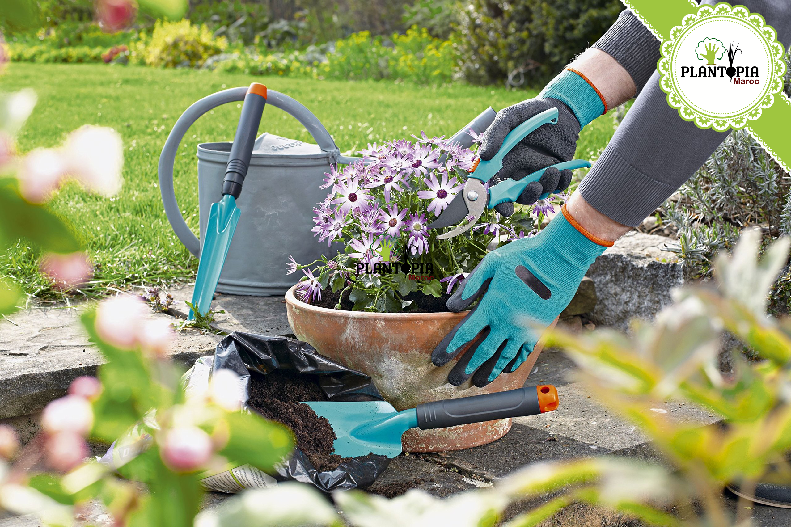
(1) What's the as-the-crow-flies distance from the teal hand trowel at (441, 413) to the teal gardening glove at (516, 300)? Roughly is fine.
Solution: ~159mm
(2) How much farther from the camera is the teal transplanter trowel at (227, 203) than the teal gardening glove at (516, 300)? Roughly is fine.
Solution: ~254mm
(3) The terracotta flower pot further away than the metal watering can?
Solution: nope
